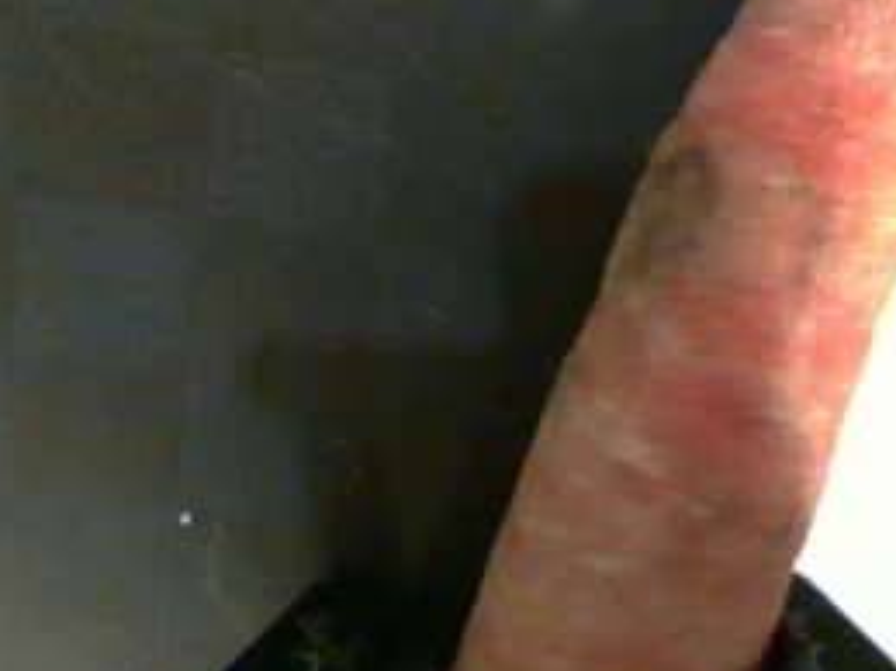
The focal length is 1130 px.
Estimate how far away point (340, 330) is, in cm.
8.5
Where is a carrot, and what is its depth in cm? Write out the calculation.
Position in the image: (627, 610)
Edges: (602, 290), (856, 379)
Apparent size = sqrt((856 - 602)^2 + (379 - 290)^2) = 269 px
Real size ≈ 1.7 cm
Depth = focal length * real size / apparent size = 1130 * 1.7 / 269 = 7.1 cm
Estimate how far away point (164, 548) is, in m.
0.090
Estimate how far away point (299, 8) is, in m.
0.075
